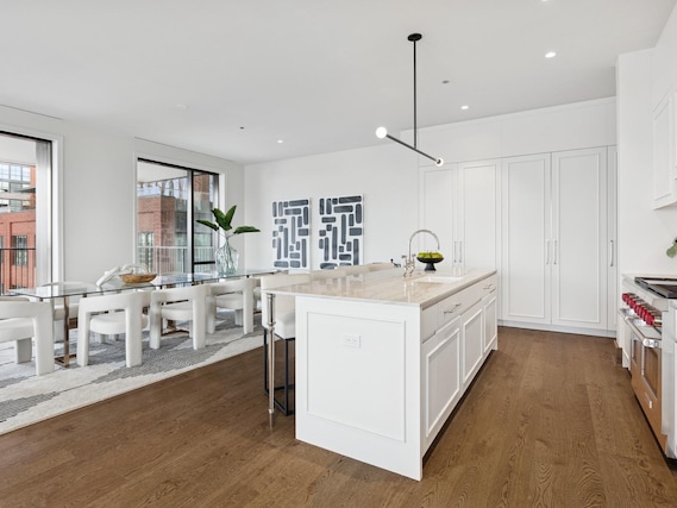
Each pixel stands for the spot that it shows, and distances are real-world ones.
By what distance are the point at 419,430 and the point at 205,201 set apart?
6.54 meters

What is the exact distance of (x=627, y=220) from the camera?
140 inches

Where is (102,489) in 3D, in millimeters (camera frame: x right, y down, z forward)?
(-1070, 1069, 1734)

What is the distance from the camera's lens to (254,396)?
110 inches

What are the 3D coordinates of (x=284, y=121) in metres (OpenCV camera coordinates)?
(-0.72, -1.76, 5.18)

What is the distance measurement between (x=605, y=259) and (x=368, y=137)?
3.49 metres

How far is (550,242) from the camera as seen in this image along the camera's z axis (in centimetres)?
473

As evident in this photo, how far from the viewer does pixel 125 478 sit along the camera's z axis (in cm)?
182

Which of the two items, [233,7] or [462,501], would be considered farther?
[233,7]

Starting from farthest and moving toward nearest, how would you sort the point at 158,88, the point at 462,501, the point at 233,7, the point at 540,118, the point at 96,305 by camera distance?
the point at 540,118, the point at 158,88, the point at 96,305, the point at 233,7, the point at 462,501

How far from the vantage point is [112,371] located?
327 centimetres

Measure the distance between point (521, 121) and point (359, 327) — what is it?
411cm

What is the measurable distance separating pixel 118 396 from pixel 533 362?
11.4 ft

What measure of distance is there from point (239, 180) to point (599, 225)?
6.14 m

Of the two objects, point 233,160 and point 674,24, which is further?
point 233,160

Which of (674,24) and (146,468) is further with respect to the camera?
(674,24)

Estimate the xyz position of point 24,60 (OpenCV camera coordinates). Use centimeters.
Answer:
(-274, -169, 331)

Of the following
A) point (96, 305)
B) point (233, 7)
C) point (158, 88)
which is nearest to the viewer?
point (233, 7)

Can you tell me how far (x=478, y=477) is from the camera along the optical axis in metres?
1.87

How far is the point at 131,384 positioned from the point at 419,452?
2.31 meters

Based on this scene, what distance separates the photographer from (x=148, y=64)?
3477mm

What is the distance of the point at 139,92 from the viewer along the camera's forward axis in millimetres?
4090

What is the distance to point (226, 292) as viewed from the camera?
480 centimetres
